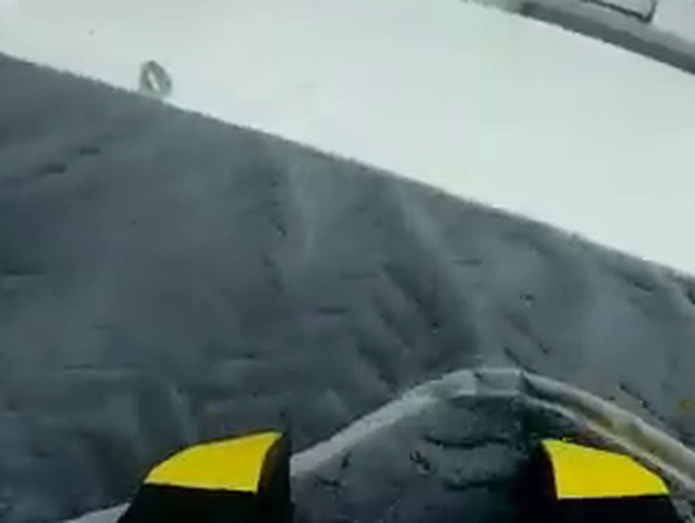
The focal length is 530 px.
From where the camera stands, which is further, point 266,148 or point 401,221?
point 266,148

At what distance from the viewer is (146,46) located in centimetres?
39.4

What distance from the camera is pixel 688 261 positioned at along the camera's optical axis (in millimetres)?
237

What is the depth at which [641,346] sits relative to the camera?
0.577ft

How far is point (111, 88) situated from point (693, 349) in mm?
349

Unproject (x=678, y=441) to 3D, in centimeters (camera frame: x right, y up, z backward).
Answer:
(10.3, -6.1, -13.9)

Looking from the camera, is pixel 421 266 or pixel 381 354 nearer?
pixel 381 354

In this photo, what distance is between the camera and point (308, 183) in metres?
0.241

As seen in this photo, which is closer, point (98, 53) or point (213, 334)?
point (213, 334)

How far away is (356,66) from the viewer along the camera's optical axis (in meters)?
0.408

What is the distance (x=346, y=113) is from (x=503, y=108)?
5.22 inches

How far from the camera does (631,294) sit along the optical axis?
201mm

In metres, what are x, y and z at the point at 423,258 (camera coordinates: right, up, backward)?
(0.030, 0.001, -0.206)

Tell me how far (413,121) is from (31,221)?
0.234 m

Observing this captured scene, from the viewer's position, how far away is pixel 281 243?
0.202 metres

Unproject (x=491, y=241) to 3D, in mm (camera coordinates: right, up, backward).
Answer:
(62, 8, -223)

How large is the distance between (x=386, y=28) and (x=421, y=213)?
0.377m

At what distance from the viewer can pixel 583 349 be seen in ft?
0.568

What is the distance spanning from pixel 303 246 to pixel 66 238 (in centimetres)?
9.5

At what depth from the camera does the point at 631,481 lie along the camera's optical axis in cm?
8.3

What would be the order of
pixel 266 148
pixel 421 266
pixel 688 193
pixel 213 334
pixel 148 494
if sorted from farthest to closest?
pixel 688 193
pixel 266 148
pixel 421 266
pixel 213 334
pixel 148 494

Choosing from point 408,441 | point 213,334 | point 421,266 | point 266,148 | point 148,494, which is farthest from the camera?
point 266,148
